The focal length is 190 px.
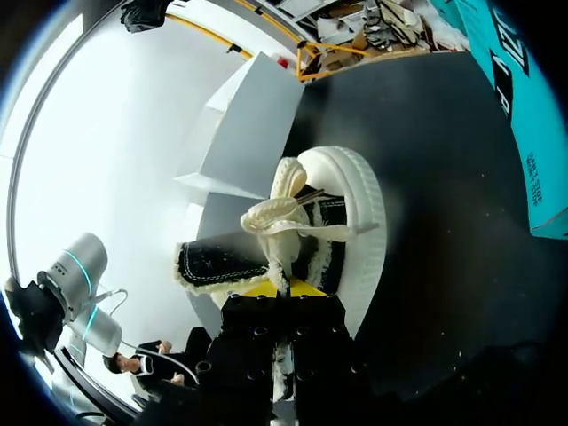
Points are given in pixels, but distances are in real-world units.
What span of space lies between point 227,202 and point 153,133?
3.775 ft

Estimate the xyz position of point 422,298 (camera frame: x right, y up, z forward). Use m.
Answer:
(0.134, -0.086, 0.133)

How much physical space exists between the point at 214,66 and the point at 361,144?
170.4 centimetres

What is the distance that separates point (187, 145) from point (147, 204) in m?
0.911

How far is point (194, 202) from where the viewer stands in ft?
4.485

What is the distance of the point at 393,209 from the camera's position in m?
0.182

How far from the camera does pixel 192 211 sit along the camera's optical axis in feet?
4.087

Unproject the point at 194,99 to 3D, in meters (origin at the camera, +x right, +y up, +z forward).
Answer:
(-0.731, 0.902, 1.200)

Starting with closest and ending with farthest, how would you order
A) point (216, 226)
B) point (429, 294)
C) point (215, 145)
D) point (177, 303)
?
point (429, 294) → point (215, 145) → point (216, 226) → point (177, 303)

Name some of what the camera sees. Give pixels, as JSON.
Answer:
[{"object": "cream laces", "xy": [281, 208]}]

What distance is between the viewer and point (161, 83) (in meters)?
0.983

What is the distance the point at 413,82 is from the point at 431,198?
18.2cm

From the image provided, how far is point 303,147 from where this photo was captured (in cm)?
32.1

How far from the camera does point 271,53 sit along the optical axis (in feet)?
4.935

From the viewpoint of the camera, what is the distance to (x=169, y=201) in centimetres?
123.5

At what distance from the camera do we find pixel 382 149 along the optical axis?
0.207 m

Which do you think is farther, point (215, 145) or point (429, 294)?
point (215, 145)

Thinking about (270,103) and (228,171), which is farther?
(270,103)
